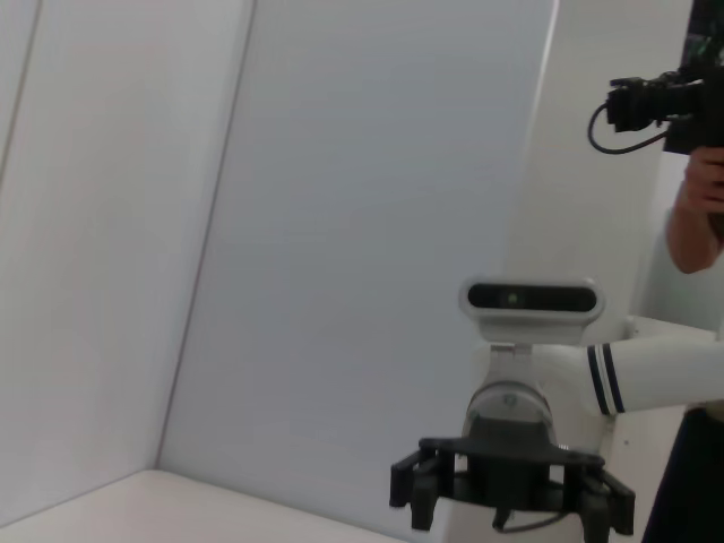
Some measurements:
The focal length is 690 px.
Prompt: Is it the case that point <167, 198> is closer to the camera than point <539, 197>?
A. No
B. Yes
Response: B.

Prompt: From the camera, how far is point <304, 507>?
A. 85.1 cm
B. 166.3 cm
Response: A.

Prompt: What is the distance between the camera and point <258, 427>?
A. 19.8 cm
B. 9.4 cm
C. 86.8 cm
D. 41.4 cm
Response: C.

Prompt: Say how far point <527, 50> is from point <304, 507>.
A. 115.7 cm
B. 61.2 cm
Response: B.

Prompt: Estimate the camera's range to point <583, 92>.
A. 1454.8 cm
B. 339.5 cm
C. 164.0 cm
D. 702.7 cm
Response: C.

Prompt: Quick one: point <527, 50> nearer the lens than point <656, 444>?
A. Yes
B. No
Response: A.

